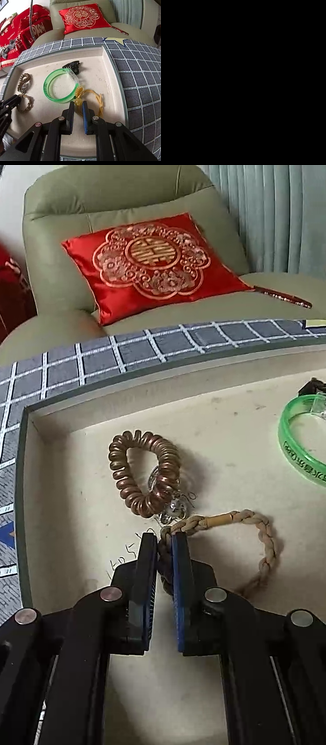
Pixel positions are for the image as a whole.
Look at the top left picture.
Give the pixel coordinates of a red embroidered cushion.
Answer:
(83, 16)

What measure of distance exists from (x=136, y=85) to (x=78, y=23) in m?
0.635

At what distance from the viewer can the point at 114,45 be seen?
21.6 centimetres

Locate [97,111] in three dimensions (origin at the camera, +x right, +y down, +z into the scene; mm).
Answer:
(30, 53, 121)

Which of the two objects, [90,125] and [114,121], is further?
[114,121]

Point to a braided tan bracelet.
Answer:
[28,105]

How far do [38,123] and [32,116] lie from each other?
0.099 metres

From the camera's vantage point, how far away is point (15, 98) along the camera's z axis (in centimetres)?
12.7

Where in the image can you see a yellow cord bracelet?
(96, 102)

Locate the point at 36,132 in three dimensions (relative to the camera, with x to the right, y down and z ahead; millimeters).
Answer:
(-37, 44, 45)

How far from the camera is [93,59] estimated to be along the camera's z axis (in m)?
0.187

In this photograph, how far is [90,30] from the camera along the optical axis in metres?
0.495

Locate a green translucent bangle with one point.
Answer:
(59, 85)

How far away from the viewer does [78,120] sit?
0.385 ft

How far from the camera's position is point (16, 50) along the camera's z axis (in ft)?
1.821

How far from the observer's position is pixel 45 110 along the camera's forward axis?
0.132m

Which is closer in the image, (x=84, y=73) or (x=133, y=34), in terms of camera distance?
(x=84, y=73)

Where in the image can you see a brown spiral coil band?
(24, 80)

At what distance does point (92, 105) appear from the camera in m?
0.128

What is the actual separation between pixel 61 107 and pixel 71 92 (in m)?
0.034

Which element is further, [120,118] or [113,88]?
[113,88]

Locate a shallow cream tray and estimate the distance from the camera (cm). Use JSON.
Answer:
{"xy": [110, 86], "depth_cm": 14.1}

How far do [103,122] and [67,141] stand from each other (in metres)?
0.085
